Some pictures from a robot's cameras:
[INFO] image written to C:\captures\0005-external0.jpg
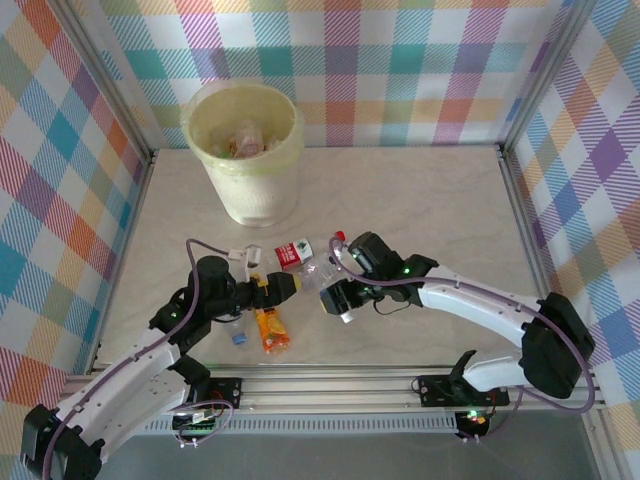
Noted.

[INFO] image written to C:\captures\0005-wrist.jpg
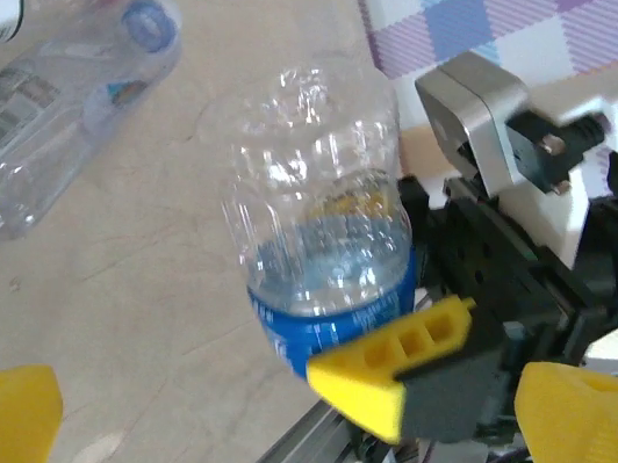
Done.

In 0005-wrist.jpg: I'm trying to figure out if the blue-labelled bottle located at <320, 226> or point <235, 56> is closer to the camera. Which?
blue-labelled bottle located at <320, 226>
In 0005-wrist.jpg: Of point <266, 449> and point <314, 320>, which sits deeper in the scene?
point <266, 449>
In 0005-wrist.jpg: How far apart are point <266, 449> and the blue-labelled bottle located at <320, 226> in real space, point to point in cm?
24.1
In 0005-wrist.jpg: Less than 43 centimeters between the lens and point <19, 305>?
yep
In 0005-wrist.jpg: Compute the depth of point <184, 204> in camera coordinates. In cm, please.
31.1
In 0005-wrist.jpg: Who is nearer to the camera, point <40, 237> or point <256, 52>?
point <40, 237>
